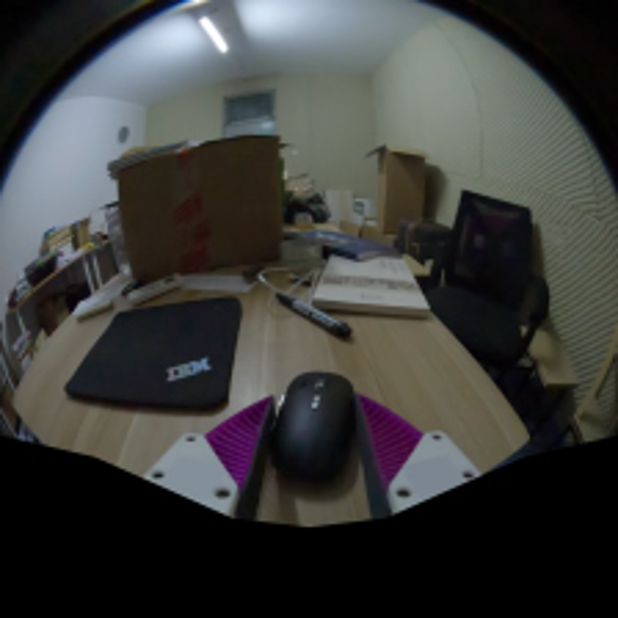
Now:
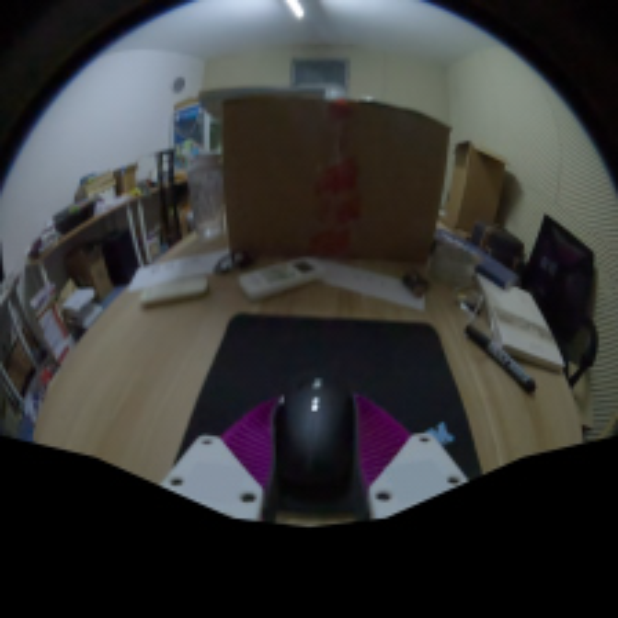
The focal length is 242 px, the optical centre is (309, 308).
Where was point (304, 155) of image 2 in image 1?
[165, 199]
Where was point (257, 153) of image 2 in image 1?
[137, 204]
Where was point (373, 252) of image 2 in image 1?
[230, 260]
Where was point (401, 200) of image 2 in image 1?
[240, 211]
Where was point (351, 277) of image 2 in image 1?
[204, 280]
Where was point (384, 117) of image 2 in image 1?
[215, 151]
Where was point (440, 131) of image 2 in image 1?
[266, 147]
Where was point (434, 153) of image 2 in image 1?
[262, 164]
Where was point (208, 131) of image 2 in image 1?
hidden
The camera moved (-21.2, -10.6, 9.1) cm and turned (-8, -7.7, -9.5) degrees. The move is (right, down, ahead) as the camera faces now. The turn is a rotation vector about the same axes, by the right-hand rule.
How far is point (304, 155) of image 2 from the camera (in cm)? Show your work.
In image 1: (165, 199)
Lens distortion: too large to triangulate
Estimated depth ≈ 33.7 cm
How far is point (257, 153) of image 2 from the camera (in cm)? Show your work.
In image 1: (137, 204)
Lens distortion: too large to triangulate
Estimated depth ≈ 33.0 cm
